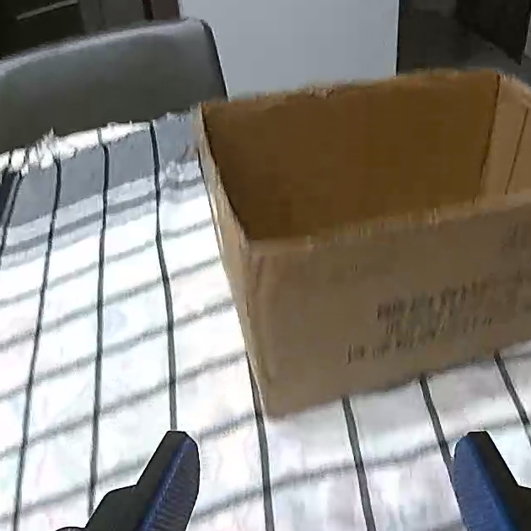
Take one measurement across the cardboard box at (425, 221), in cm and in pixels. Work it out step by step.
Physical size ~ 20.0 cm
Edges: (387, 80), (463, 361)
Size in pixels = sqrt((463 - 387)**2 + (361 - 80)**2) = 291 px
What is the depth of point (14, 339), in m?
0.38
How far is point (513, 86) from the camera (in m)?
0.34
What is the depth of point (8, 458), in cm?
30.7
